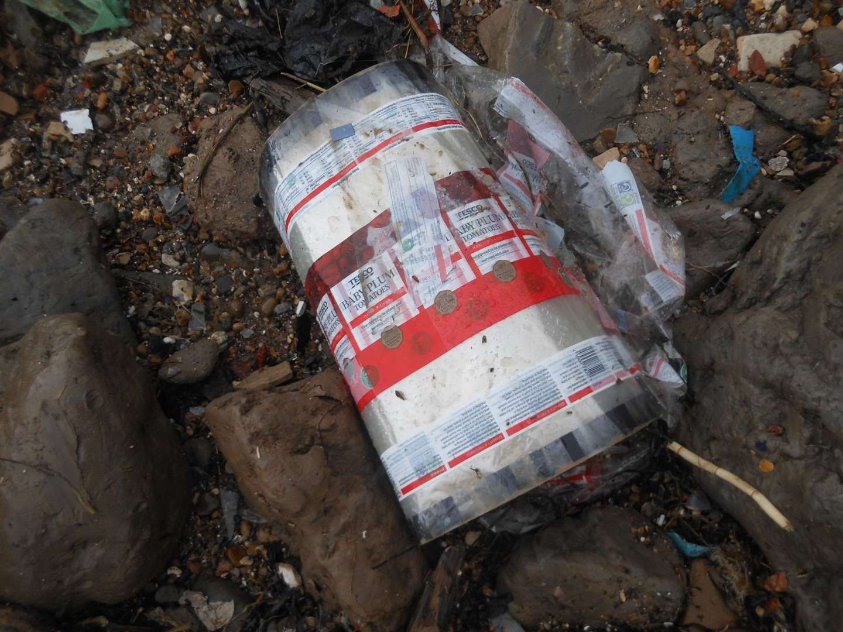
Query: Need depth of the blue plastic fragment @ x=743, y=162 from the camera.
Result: 0.720 m.
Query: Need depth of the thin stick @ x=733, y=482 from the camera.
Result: 0.605 m.
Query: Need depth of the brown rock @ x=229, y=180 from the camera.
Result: 0.735 m.
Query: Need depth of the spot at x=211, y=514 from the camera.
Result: 0.697 m.
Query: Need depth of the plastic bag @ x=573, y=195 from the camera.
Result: 0.719 m.
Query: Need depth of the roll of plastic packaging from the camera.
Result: 0.590 m.
